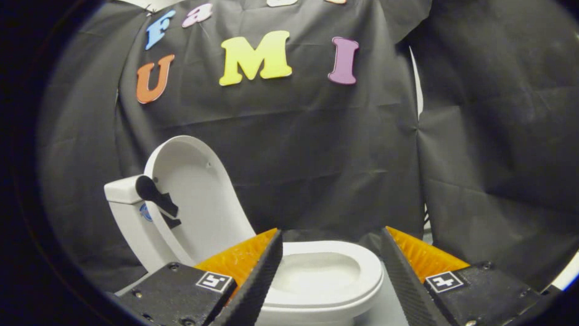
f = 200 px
Which has the larger distance to the camera, the spot at pixel x=372, y=295 or the spot at pixel x=416, y=188?
the spot at pixel x=416, y=188
How much distance separates the camera from the spot at pixel x=328, y=62?
35.9 inches
How far from the spot at pixel x=354, y=8 is the spot at pixel x=372, y=295?
60.2 inches
Checking: how far is the spot at pixel x=303, y=73 from my camera right now?
36.7 inches
From where this photo was taken, how far away is the spot at pixel x=354, y=8?
31.6 inches
